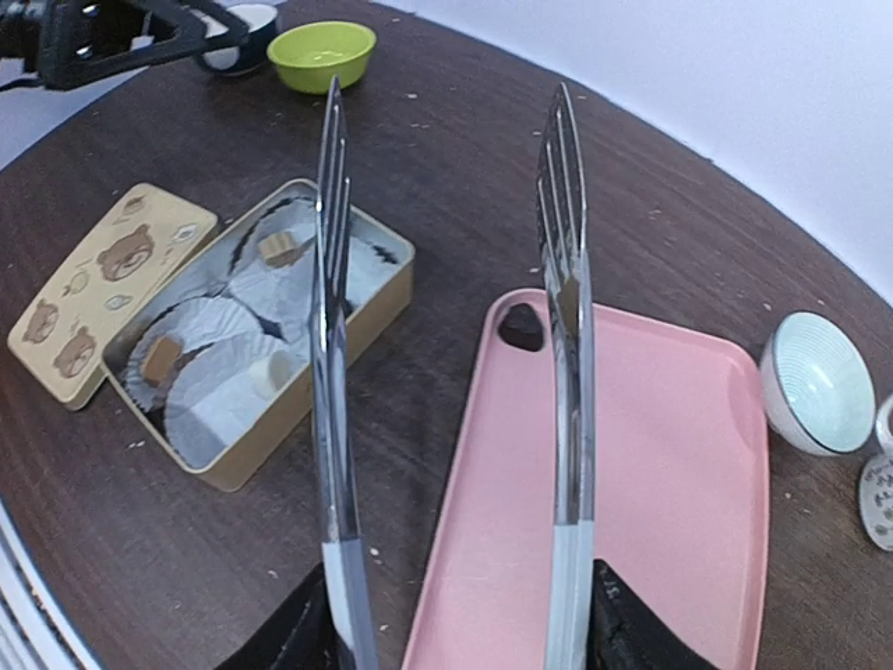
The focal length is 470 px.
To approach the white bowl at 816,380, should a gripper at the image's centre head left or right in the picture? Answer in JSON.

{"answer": "right"}

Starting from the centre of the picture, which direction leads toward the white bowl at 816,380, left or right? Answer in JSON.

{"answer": "right"}

